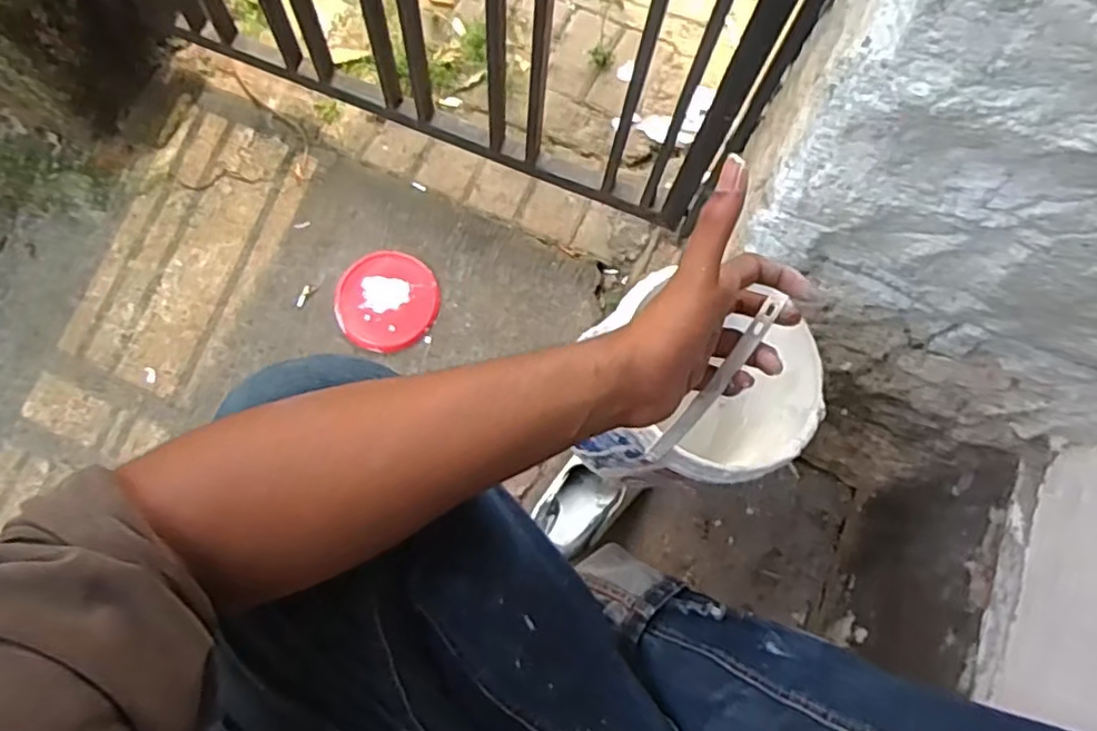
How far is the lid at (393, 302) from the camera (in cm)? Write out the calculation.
Edge pixels: (333, 302), (441, 302)
Physical span ≈ 19.4 cm
Apparent span = 441 − 333 = 108 px
Focal length ≈ 690 px
Depth = focal length × physical span / apparent span = 690 × 19.4 / 108 = 123.9 cm
